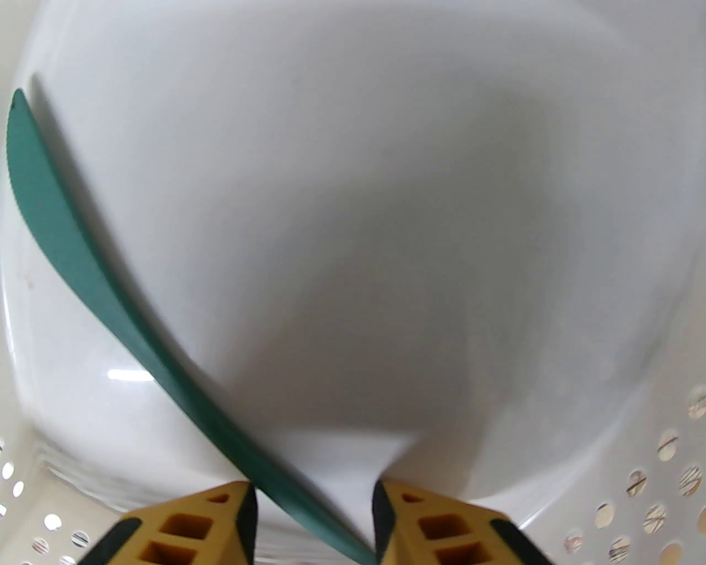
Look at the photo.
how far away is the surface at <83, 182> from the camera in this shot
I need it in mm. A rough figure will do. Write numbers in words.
sixty-three millimetres
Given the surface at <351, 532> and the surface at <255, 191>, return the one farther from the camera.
the surface at <351, 532>
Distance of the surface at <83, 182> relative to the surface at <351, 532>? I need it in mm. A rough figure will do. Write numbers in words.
one hundred twenty-five millimetres
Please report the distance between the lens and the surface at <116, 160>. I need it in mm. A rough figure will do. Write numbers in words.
sixty-one millimetres
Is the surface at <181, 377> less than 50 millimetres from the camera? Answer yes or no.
no
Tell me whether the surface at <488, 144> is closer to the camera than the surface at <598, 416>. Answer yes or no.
yes
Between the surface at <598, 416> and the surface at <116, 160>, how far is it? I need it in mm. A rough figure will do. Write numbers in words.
one hundred thirty-four millimetres
